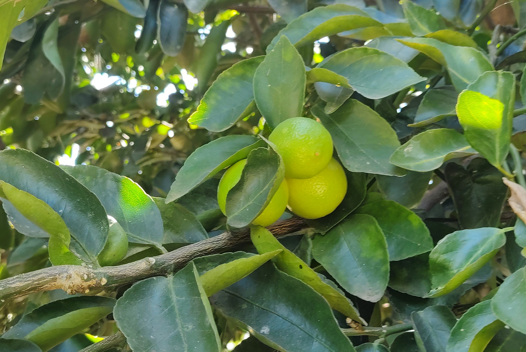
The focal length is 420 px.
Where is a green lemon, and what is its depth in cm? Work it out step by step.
Pixel: (267, 211)
Edges: (221, 178), (284, 211)
Span in pixels = √((284 - 221)² + (211 - 178)²) = 71 px
True span ≈ 4.6 cm
Distance = focal length · true span / span in pixels = 420 · 4.6 / 71 = 27.2 cm
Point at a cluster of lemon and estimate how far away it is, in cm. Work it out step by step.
Pixel: (301, 173)
Edges: (223, 213), (332, 152)
Span in pixels = √((332 - 223)² + (213 - 152)²) = 125 px
True span ≈ 8.1 cm
Distance = focal length · true span / span in pixels = 420 · 8.1 / 125 = 27.2 cm
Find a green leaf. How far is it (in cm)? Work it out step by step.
Pixel: (302, 272)
Edges: (250, 229), (366, 323)
Span in pixels = √((366 - 250)² + (323 - 229)²) = 149 px
True span ≈ 9.3 cm
Distance = focal length · true span / span in pixels = 420 · 9.3 / 149 = 26.2 cm
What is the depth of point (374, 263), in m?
0.27
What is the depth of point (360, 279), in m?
0.27
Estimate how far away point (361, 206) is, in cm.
31.5
